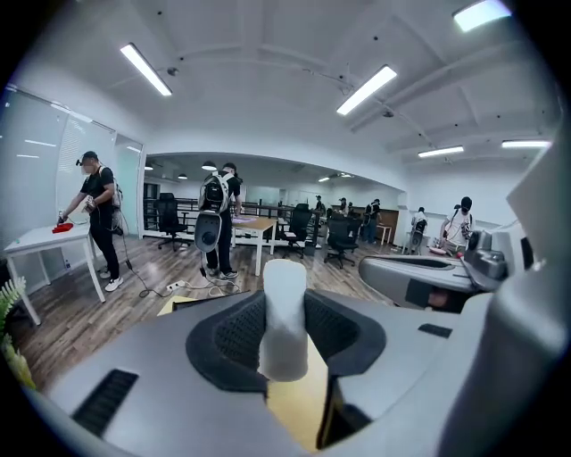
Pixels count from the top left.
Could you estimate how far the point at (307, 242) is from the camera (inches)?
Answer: about 122.7 inches
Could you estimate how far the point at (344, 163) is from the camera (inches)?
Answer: about 131.0 inches
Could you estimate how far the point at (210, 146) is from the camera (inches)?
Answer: about 103.0 inches
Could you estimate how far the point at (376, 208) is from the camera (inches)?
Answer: about 181.7 inches
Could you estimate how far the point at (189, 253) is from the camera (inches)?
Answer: about 91.4 inches
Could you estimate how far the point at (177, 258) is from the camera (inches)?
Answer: about 81.4 inches
